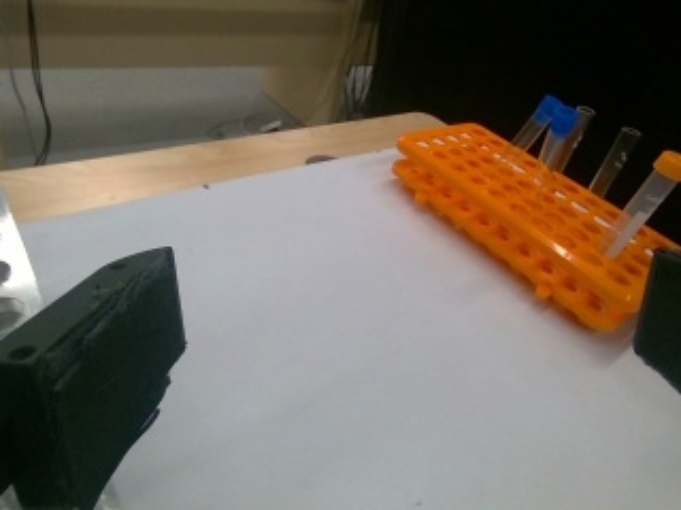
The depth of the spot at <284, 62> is 1.71 meters.
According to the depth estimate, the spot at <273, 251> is 0.34 meters from the camera.
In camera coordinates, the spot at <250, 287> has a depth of 0.31 meters.
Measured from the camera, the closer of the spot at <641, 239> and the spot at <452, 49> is the spot at <641, 239>.
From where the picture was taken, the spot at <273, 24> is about 1.59 meters away.
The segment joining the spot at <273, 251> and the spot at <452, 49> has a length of 1.25 meters.
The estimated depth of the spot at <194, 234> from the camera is 0.34 meters.
